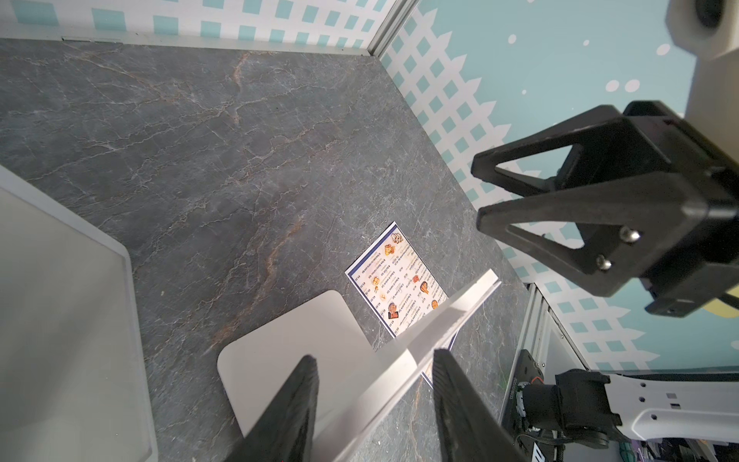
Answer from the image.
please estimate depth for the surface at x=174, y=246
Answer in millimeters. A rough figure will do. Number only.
258
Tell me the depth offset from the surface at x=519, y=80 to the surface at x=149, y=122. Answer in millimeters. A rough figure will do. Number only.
-266
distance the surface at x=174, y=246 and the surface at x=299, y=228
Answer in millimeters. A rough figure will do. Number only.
135
